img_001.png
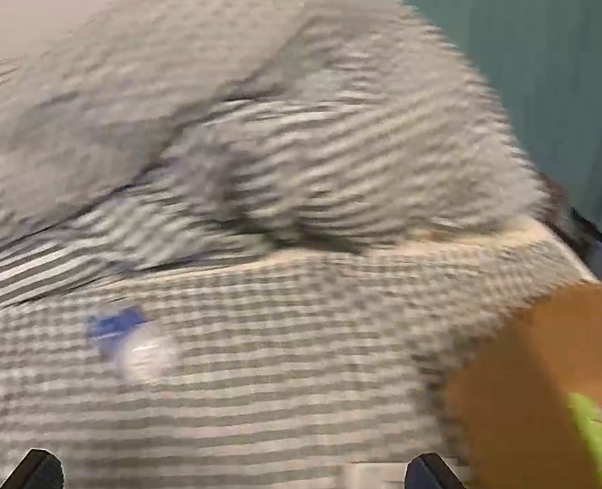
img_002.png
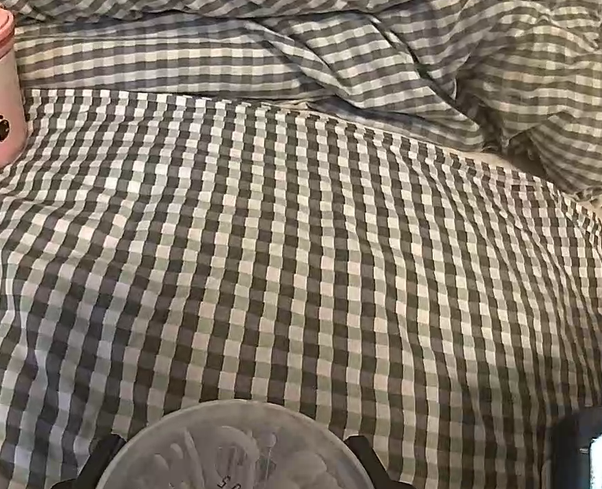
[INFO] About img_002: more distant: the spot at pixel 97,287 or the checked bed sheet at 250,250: the checked bed sheet at 250,250
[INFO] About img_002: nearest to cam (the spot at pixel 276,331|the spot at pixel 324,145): the spot at pixel 276,331
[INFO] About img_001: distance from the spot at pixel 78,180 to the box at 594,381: 24.4 inches
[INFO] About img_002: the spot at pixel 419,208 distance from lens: 14.4 inches
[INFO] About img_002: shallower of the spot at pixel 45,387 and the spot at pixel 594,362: the spot at pixel 45,387
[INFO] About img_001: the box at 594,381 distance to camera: 15.5 inches
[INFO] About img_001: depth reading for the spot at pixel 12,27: 34.1 inches
